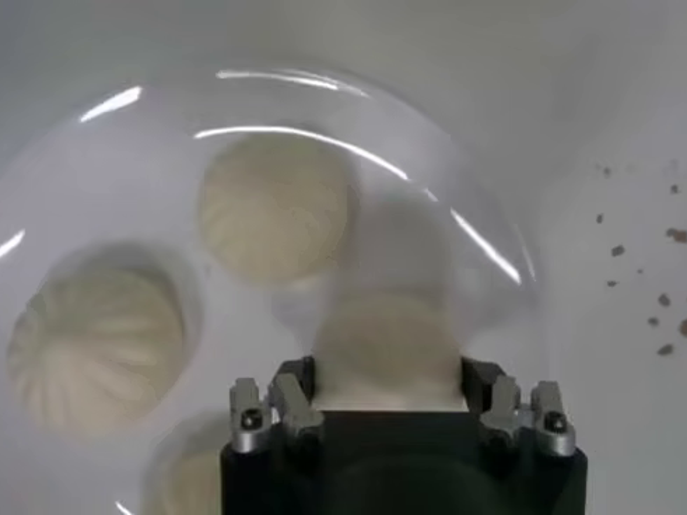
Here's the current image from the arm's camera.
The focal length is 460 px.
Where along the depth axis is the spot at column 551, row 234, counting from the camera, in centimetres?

27.0

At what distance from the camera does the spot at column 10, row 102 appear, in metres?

0.278

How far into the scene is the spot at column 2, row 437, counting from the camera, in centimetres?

23.5

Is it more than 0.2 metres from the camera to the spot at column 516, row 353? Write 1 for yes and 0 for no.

1

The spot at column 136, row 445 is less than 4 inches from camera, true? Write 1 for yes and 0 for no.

0

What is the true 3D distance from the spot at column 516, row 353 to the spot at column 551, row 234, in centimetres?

7.5

